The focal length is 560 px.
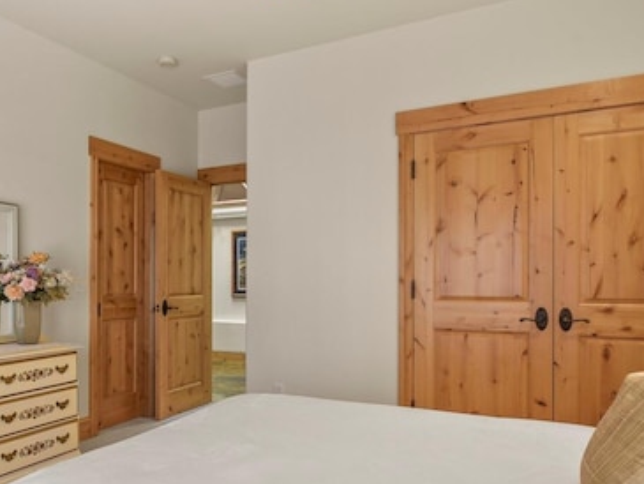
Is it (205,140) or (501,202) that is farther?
(205,140)

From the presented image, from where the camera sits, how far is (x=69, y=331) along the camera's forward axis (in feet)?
12.2

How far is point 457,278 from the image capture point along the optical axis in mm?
3681

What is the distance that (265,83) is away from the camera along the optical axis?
4.22m

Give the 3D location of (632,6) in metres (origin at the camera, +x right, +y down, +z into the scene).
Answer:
(1.64, -1.26, 3.45)

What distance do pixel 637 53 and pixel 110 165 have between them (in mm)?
3504

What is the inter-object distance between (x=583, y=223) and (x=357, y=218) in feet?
4.26

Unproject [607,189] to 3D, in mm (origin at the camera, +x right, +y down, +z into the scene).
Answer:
(1543, -277, 3448)

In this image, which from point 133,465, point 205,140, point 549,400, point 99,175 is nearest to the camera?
point 133,465

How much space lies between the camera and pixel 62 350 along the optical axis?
3.04 meters

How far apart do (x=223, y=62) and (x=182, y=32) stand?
1.93 ft

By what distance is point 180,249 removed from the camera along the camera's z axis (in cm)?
491

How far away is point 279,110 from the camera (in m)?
4.16

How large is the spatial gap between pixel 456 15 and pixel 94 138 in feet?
8.55

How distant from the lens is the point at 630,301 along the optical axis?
3.39m

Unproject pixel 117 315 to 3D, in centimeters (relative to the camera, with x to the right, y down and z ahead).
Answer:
(-166, 59, 432)

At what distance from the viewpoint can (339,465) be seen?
1.47 meters

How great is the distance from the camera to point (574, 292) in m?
3.46

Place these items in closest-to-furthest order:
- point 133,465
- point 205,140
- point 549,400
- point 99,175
1. point 133,465
2. point 549,400
3. point 99,175
4. point 205,140

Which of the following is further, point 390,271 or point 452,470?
point 390,271

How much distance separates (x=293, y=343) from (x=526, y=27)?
8.01 feet

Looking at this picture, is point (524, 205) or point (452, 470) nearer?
point (452, 470)

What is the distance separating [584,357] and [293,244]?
1897 mm
